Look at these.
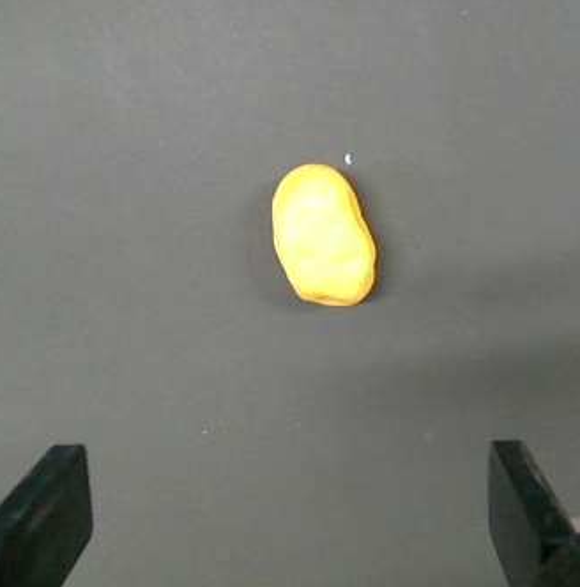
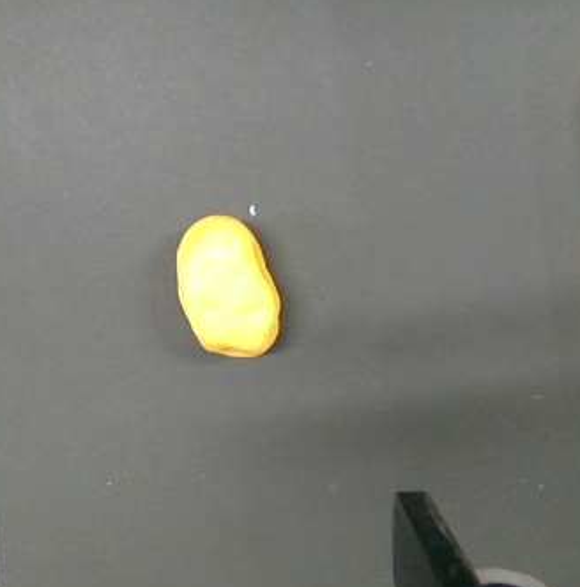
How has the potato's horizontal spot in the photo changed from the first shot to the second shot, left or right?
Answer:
Left
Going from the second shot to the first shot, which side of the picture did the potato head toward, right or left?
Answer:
Right
